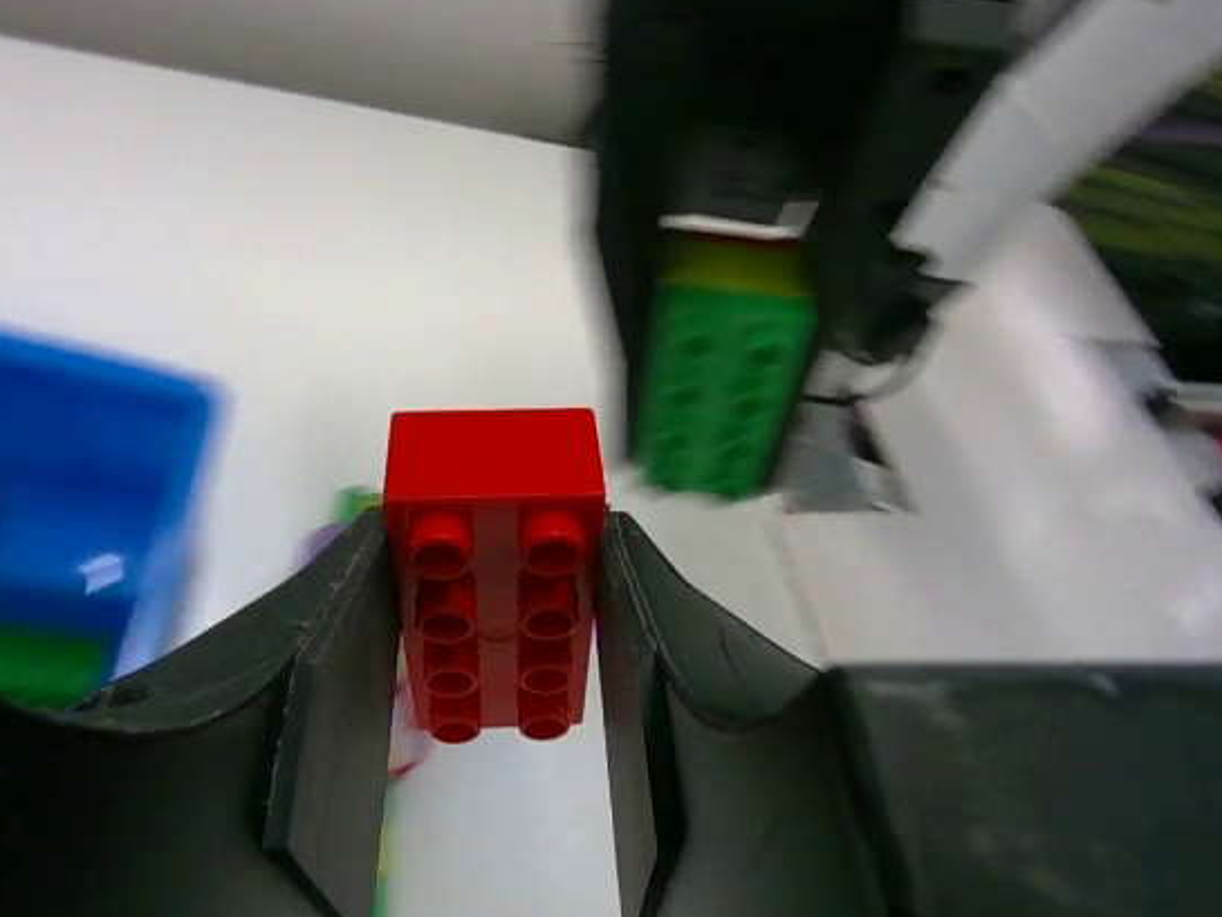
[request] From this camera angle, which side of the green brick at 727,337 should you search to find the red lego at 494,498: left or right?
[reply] Left.
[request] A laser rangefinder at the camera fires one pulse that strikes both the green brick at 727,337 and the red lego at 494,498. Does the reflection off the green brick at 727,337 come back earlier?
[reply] No.
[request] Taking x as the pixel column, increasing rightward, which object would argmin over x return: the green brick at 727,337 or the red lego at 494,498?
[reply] The red lego.
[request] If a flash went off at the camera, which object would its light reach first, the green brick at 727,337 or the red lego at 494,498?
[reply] The red lego.
